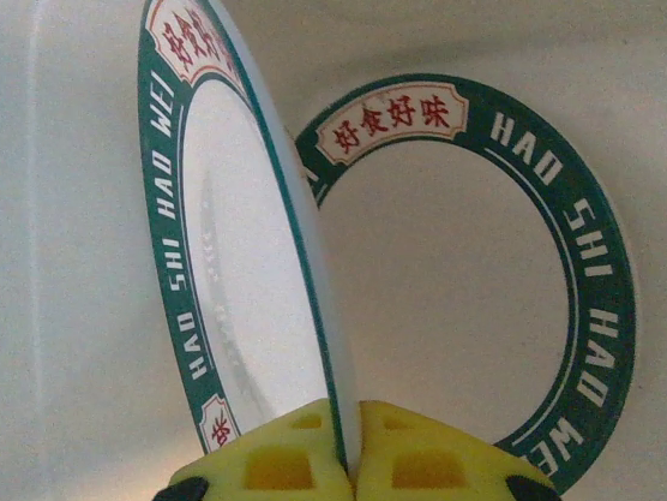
point (x=542, y=469) or point (x=144, y=368) farther away: Point (x=144, y=368).
camera range to point (x=577, y=35): 16.1 cm.
est. distance point (x=577, y=35) to point (x=0, y=340): 24.4 cm.
farther from viewpoint point (x=120, y=329) vs point (x=546, y=77): Point (x=120, y=329).
